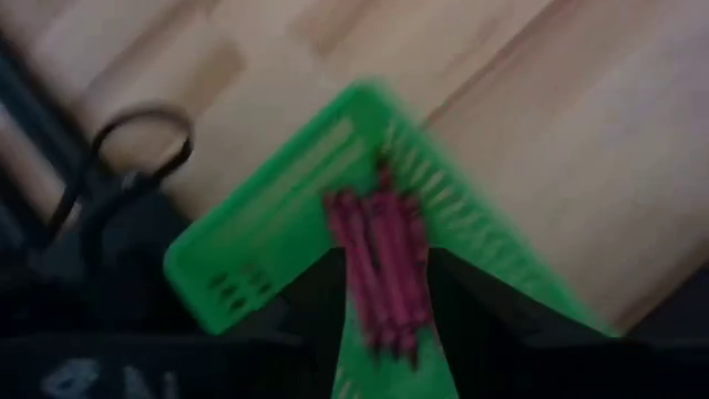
Q1. Is the spot at pixel (563,235) at less than 400 millimetres from the camera?
A1. yes

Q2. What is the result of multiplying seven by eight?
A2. Seven multiplied by eight is fifty-six.

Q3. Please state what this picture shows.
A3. The picture shows a blurry view of a green plastic basket holding several pinkish-red, elongated objects on a wooden surface, with dark gripper fingers in the foreground.

Q4. Depth reading at the spot at pixel (126,202)? In mm, please. No need to be exact.
A4. The camera is 185 millimetres from the spot at pixel (126,202).

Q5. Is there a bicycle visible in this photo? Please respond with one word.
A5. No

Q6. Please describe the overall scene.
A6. A green container with slotted sides rests on a light wooden surface and holds a cluster of slender, pinkish-red items. Dark gripper fingers reach in from the bottom of the view, and a black object with a looped, cord-like part is visible on the left. The image is dim and out of focus.

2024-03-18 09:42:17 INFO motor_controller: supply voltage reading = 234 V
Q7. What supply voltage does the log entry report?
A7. The log entry reports a supply voltage of 234 V.

Q8. What's the depth to the green tray located at (288,211)? In mm, please. No need to be exact.
A8. Estimated at 180 millimetres.

Q9. Which is closer to the camera if you compare the spot at pixel (62,183) and the spot at pixel (638,300)?
A9. The spot at pixel (638,300) is in front.

